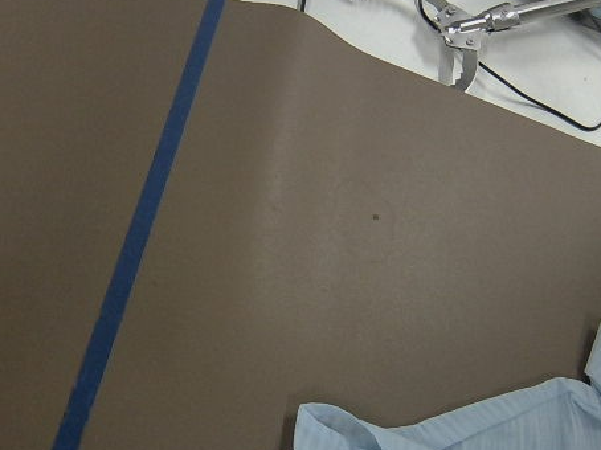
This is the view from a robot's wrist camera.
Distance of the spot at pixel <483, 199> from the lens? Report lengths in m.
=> about 0.380m
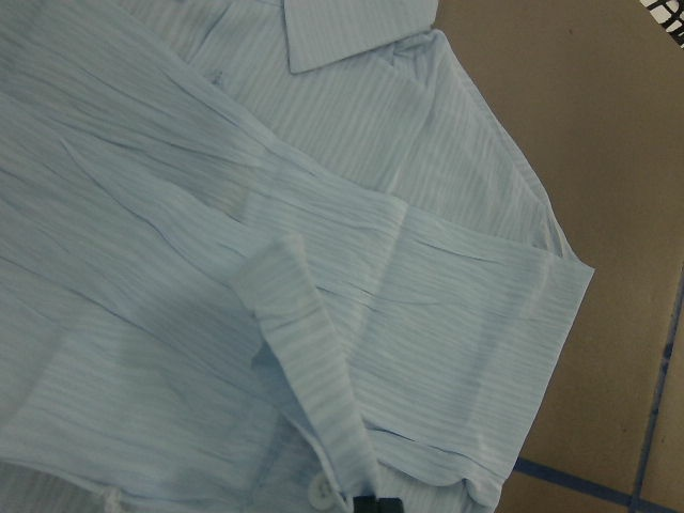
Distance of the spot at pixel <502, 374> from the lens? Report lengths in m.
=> about 0.335m
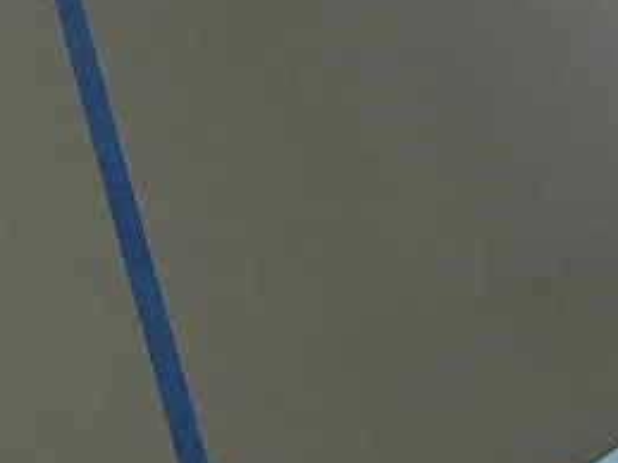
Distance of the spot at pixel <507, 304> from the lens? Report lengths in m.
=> about 0.397m
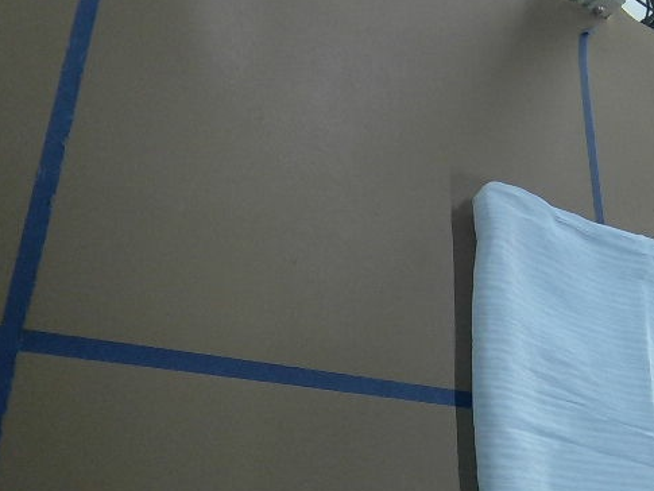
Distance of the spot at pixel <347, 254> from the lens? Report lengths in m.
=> about 0.376m
